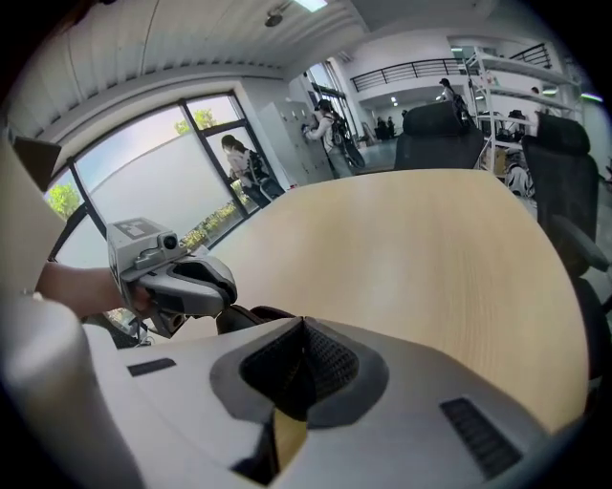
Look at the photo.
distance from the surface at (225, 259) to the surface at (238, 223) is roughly 199.1cm
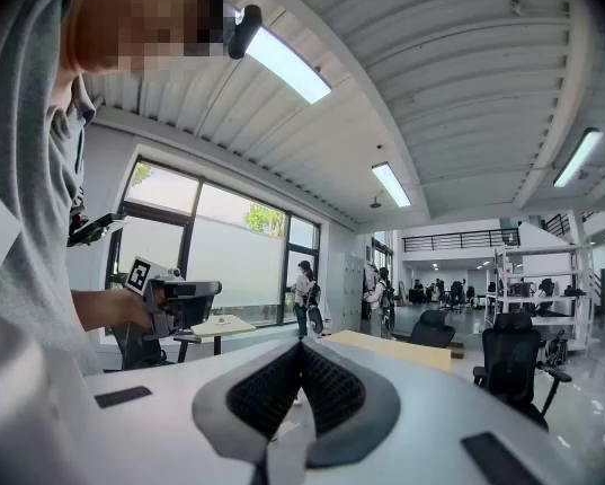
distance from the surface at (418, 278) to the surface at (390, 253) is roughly 141.1cm
